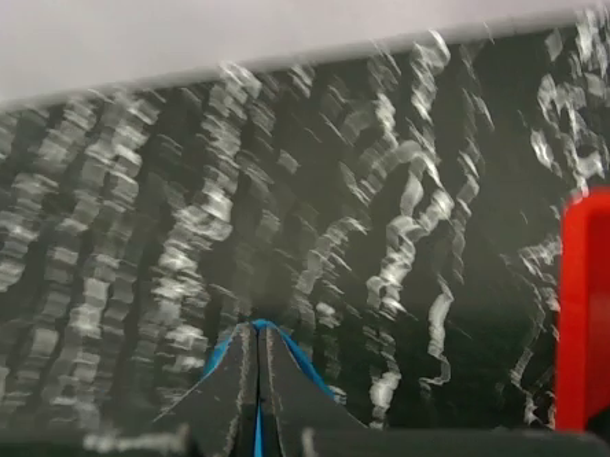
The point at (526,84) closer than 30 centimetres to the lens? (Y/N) N
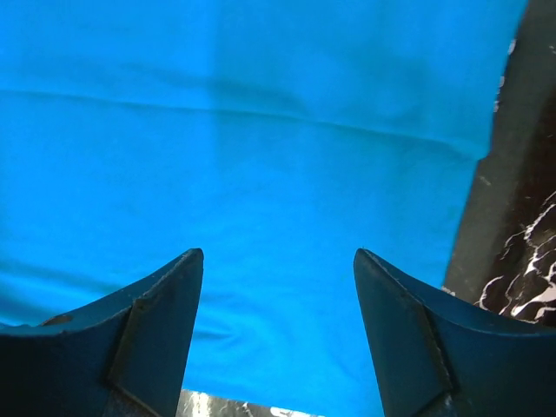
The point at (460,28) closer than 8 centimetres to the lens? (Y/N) N
